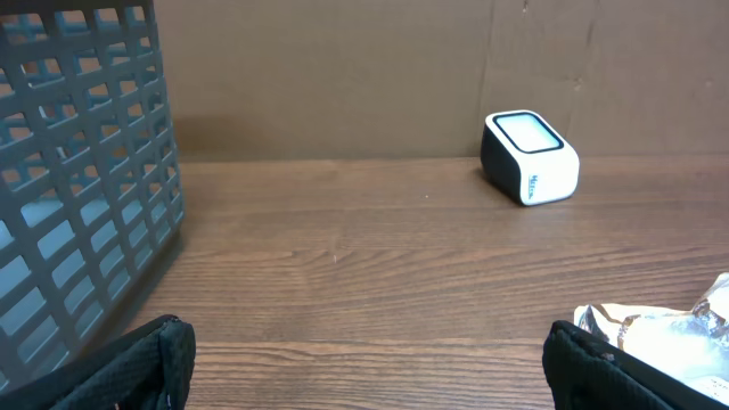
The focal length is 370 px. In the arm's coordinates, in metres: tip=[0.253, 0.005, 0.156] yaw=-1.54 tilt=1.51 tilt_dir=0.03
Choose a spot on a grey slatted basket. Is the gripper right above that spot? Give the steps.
Grey slatted basket: pixel (92, 205)
Spot straight below the gripper: below the image
Error right in the image ≈ -0.195 m
Error up in the image ≈ 0.160 m
Image right, in the arm's axes = (cos(yaw), sin(yaw)) = (cos(-1.54), sin(-1.54)) = (0.031, -1.000)
Image up, in the arm's axes = (-sin(yaw), cos(yaw)) = (1.000, 0.031)
Move = error right * image right + error up * image up = -0.195 * (0.031, -1.000) + 0.160 * (1.000, 0.031) = (0.154, 0.200) m
Target = tip + move = (0.253, 0.005) + (0.154, 0.200) = (0.407, 0.205) m
Distance to move = sqrt(0.154^2 + 0.200^2) = 0.252 m
Lined up (within 0.02 m)? 0.252 >= 0.02, so no
